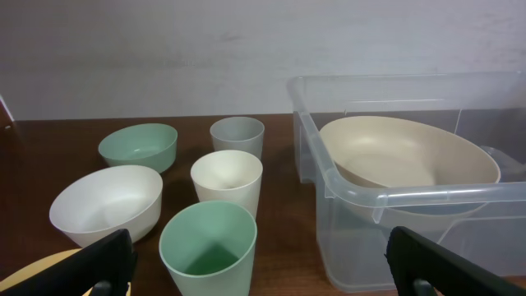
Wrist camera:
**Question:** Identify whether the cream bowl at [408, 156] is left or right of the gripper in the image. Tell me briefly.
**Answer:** Right, judging by the image.

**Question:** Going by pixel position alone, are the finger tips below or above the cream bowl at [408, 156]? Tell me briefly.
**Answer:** In the photo, the finger tips are below the cream bowl at [408, 156].

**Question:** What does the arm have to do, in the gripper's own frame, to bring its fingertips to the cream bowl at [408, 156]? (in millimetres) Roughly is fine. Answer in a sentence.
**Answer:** Move the gripper 218 mm right, 115 mm down and 285 mm forward.

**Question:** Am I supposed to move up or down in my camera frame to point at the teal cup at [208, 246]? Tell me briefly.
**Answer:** Down, in the image.

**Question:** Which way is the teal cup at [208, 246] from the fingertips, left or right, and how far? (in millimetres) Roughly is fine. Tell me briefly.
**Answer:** Probably 55 mm left.

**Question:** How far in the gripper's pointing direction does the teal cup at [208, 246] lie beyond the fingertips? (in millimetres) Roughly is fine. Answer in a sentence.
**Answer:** The teal cup at [208, 246] is 124 mm ahead.

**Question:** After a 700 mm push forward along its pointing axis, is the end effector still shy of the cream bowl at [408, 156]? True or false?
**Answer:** False.

